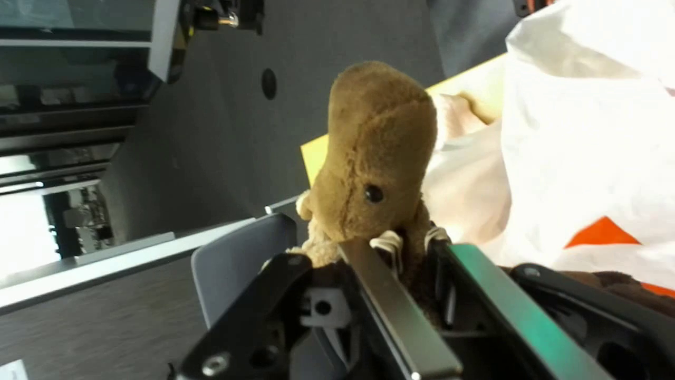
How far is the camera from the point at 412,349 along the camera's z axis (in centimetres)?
7.8

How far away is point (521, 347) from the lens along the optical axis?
0.266 ft

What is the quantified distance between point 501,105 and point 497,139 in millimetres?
44

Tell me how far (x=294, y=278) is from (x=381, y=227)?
4.4 centimetres

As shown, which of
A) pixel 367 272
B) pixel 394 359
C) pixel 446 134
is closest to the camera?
pixel 394 359

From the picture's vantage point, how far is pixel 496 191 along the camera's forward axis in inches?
18.58

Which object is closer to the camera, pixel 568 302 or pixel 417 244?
pixel 568 302

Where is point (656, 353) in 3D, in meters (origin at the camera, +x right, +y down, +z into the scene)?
(0.067, 0.034, 0.081)

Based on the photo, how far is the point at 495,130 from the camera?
457mm

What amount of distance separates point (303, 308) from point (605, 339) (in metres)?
0.078

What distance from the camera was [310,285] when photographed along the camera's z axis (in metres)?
0.117

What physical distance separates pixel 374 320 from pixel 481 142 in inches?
16.50

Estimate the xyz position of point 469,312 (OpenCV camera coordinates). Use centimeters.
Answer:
(3.6, 3.3, 10.6)

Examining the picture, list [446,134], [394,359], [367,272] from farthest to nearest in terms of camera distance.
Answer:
[446,134] > [367,272] > [394,359]

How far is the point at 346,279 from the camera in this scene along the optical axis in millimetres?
116

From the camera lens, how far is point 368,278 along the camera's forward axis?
0.346 ft

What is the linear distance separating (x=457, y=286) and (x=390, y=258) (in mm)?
25

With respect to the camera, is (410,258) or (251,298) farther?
(410,258)

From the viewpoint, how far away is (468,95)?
49.4 centimetres

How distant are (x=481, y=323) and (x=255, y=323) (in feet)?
0.186

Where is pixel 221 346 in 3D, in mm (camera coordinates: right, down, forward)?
(-26, 34, 85)

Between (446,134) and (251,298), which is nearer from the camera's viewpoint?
(251,298)

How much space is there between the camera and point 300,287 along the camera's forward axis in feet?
0.375
